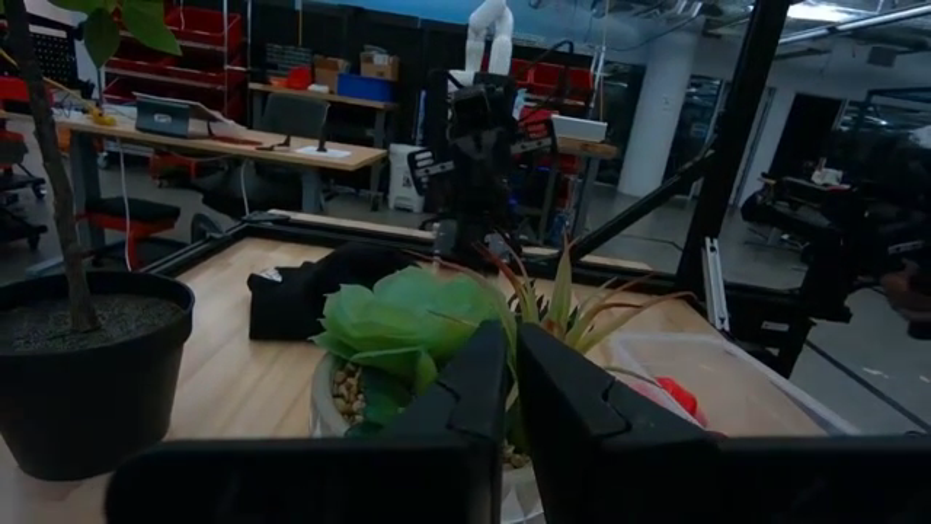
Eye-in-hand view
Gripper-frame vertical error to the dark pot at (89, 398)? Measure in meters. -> down 0.104 meters
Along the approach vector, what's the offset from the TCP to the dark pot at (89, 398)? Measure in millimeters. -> approximately 124 millimeters
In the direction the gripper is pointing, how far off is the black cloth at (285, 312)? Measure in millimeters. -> approximately 338 millimeters
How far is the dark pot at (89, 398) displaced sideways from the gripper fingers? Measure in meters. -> left 0.224 meters
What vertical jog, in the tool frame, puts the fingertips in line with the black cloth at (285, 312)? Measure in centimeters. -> down 15.2 centimeters
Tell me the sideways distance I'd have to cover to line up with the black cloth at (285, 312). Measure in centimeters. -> left 19.8 centimeters
